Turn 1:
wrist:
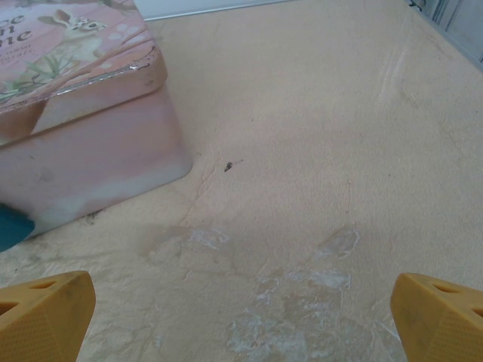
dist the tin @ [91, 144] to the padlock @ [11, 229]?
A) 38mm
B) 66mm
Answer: B
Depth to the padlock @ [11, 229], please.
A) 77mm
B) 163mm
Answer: B
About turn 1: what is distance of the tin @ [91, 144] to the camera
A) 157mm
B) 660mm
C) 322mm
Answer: A
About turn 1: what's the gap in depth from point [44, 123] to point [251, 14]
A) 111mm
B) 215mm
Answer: B
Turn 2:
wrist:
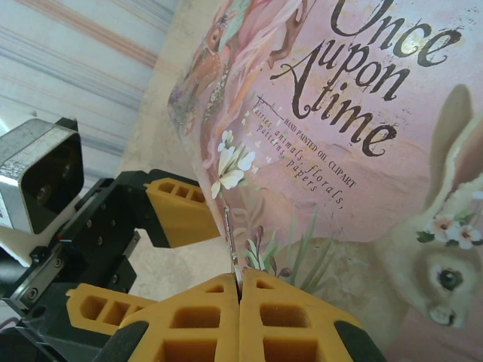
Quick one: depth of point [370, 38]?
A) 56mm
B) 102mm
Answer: B
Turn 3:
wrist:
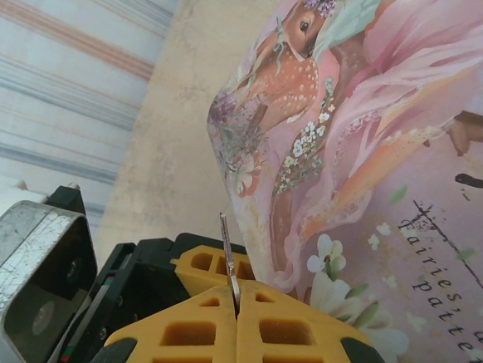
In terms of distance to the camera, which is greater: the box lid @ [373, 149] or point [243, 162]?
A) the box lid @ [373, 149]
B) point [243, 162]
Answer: B
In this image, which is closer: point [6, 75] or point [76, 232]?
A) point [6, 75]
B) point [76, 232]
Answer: B
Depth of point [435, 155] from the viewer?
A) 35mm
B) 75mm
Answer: B
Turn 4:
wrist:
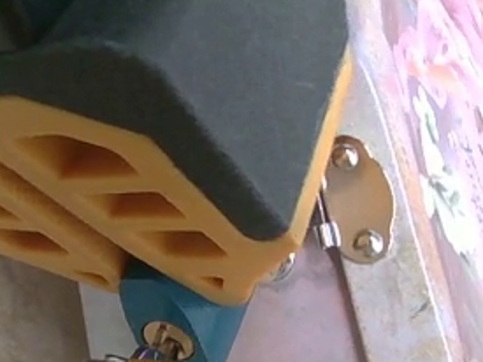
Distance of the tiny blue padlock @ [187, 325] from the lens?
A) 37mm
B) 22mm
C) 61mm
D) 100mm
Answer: D
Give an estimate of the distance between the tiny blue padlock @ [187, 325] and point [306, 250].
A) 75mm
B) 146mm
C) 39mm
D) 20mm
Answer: C
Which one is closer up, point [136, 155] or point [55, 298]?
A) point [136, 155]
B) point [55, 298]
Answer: A
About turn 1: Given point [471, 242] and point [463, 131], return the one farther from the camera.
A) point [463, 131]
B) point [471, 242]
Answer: A
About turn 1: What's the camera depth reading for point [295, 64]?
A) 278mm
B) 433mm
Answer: A
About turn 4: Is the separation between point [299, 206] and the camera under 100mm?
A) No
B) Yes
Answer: B
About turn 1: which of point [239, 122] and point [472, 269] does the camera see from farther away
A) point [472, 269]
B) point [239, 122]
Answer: B
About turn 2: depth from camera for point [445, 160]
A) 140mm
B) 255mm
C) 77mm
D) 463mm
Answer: C
